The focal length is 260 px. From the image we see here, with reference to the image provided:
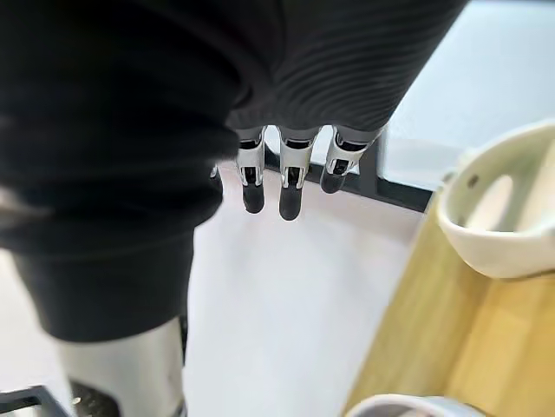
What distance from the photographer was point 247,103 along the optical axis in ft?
0.20

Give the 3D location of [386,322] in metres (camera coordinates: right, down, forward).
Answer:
(0.125, 0.112, 0.280)

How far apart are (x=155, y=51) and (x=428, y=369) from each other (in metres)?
0.32

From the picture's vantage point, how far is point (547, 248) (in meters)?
0.14

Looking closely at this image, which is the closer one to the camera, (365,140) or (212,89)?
(212,89)

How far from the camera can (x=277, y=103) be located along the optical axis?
0.07m

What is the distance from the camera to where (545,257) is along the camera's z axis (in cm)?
14.1

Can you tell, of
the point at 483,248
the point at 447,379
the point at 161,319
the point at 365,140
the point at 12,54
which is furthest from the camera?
the point at 447,379

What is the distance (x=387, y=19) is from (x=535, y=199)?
171 millimetres

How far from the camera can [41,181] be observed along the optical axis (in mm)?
41

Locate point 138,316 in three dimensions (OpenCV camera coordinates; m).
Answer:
(-0.027, 0.020, 0.053)

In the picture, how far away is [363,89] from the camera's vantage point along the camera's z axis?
6.3 cm

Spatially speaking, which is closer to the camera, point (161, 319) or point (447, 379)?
point (161, 319)

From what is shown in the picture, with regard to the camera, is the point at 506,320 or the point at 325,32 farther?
the point at 506,320

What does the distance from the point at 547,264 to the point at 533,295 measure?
28 mm

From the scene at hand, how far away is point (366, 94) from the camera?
65 mm

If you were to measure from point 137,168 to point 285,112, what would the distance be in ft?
0.14

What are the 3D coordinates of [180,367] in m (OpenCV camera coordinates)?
(-0.023, 0.037, 0.065)

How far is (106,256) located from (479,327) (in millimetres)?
263

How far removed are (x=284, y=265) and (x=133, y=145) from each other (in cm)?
36.9

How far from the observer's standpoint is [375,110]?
0.07 m

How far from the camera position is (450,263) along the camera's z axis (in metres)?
0.27

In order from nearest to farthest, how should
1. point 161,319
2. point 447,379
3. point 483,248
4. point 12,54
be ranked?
point 12,54 < point 161,319 < point 483,248 < point 447,379
